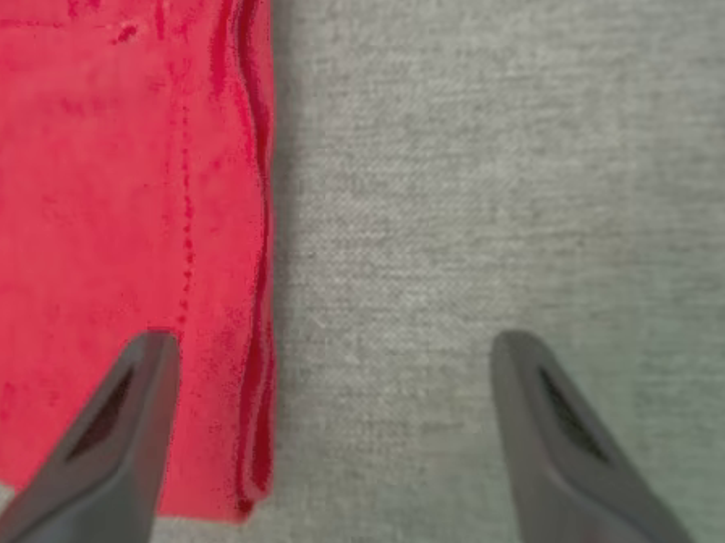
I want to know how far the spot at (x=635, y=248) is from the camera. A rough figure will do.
124 mm.
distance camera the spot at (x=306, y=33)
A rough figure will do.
136 mm.
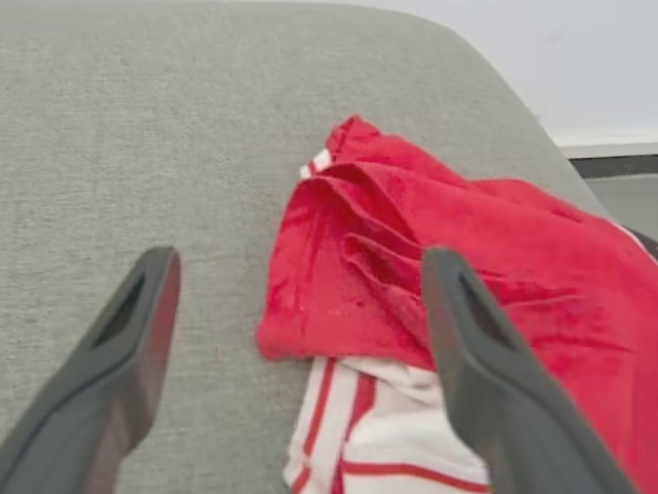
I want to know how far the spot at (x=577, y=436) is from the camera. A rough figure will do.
72 mm.
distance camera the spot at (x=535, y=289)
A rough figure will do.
206 mm.
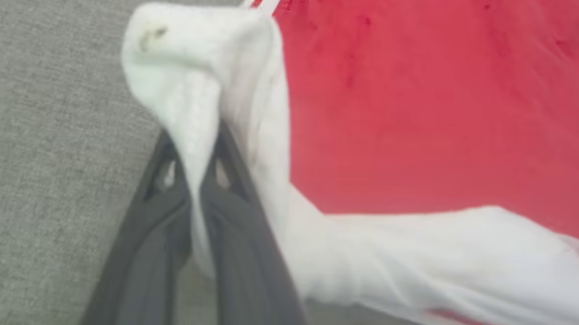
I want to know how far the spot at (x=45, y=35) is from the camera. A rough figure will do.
178 mm.
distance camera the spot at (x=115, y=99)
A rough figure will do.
180 mm.
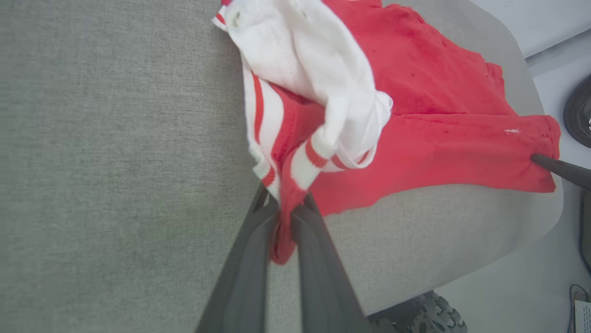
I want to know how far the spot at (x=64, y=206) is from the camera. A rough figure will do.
128 mm.
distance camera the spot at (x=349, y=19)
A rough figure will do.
235 mm.
